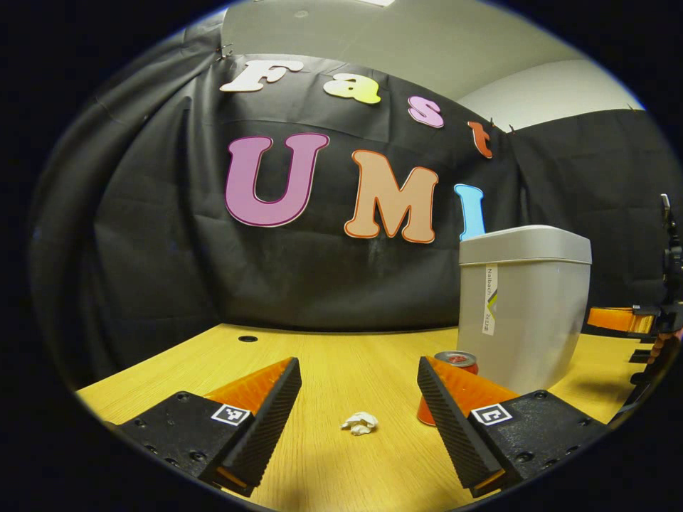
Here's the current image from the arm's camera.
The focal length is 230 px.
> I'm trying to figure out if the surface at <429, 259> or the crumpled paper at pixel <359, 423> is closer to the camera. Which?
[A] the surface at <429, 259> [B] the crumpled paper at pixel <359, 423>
[B] the crumpled paper at pixel <359, 423>
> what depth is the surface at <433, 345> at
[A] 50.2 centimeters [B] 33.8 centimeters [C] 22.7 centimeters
[A] 50.2 centimeters
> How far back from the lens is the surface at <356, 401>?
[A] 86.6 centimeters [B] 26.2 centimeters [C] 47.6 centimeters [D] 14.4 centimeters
[B] 26.2 centimeters
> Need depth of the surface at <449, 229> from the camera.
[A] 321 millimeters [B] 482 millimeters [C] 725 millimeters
[C] 725 millimeters
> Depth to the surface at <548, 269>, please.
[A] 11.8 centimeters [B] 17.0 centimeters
[B] 17.0 centimeters
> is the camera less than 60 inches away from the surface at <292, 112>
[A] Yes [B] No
[A] Yes
